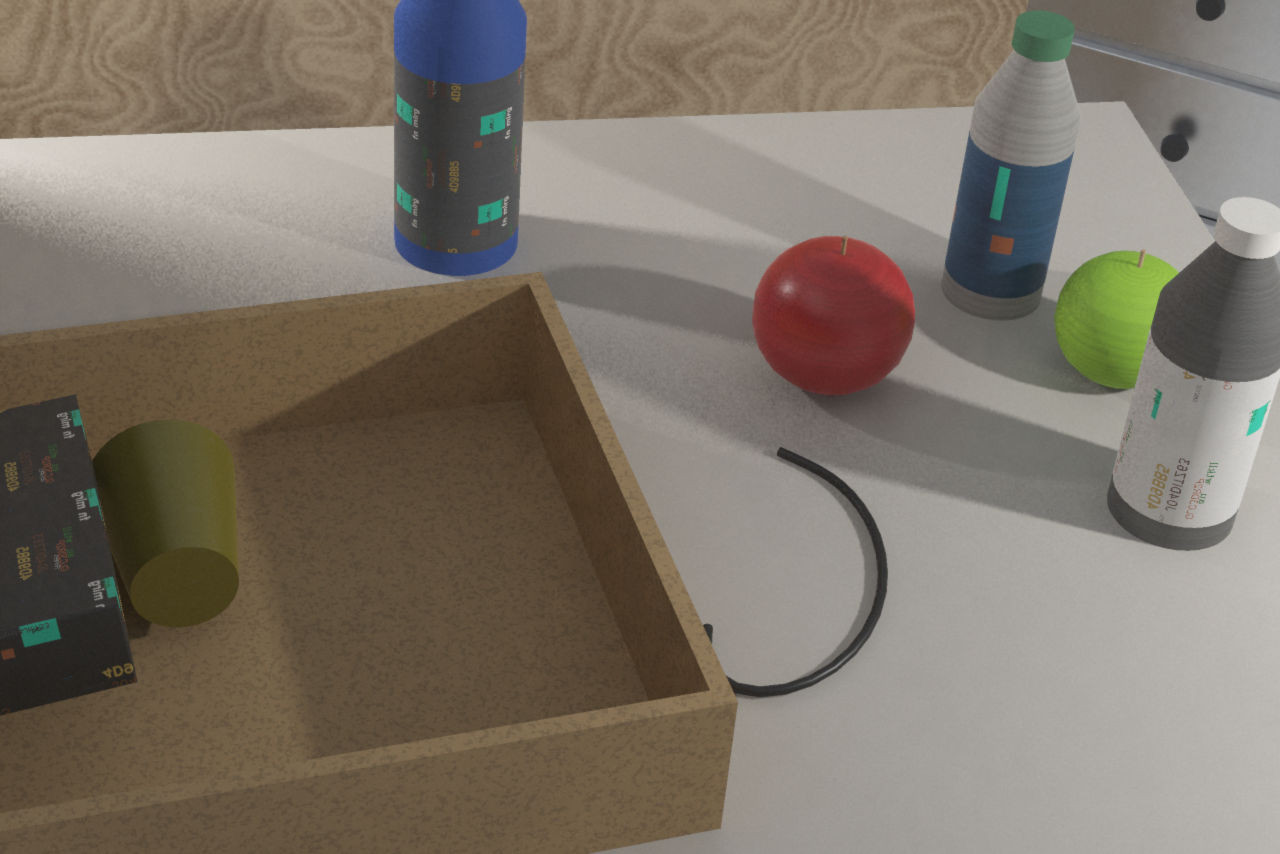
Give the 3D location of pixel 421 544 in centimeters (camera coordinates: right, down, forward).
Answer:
(-10.2, 5.5, 105.4)

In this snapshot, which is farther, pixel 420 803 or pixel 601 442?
pixel 601 442

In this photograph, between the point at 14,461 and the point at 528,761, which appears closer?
the point at 528,761

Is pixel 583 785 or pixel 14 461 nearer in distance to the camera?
pixel 583 785

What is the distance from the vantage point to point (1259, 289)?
101.2 cm

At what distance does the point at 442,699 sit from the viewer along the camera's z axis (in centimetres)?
97.7

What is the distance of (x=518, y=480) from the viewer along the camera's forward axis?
1.094 meters

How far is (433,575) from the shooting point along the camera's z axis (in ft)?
3.405

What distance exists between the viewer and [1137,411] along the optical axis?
107.0cm

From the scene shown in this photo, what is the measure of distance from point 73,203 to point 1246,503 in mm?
654

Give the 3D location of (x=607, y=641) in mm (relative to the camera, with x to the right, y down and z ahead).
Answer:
(-15, 96, 1012)

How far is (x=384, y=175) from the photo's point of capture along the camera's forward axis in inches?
51.24

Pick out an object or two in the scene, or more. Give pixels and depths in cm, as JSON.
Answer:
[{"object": "cup", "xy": [171, 519], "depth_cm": 96.8}]

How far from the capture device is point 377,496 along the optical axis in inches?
42.44

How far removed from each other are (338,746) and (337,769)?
0.107 metres

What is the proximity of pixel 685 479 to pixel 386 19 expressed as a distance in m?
0.559

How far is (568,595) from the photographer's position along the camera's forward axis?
40.69 inches

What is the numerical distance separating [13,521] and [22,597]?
0.182 feet
